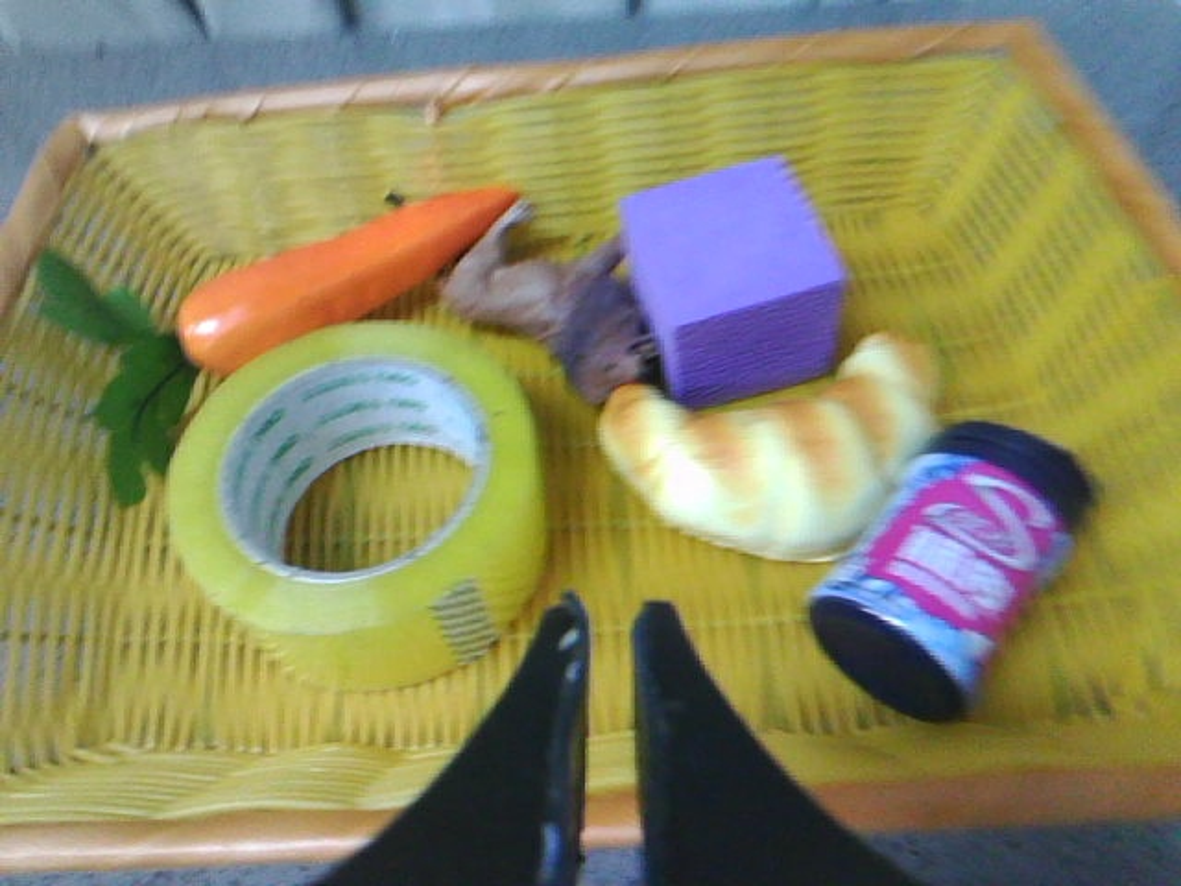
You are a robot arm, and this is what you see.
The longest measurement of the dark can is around 8.6 centimeters.
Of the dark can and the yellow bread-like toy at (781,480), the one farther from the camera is the yellow bread-like toy.
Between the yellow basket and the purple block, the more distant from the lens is the yellow basket.
